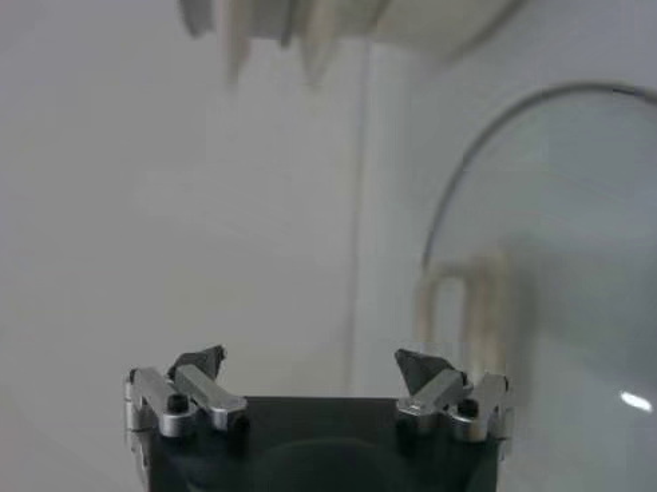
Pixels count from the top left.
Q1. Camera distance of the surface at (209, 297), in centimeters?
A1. around 59.8 cm

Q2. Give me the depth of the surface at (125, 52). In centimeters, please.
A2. around 58.4 cm

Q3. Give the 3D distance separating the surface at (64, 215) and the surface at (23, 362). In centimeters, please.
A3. around 20.8 cm

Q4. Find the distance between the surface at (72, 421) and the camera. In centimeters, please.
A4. around 57.0 cm

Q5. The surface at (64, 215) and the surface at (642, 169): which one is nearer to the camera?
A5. the surface at (642, 169)

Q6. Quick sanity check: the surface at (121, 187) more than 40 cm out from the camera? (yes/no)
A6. yes

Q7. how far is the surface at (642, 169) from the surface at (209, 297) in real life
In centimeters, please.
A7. around 49.9 cm

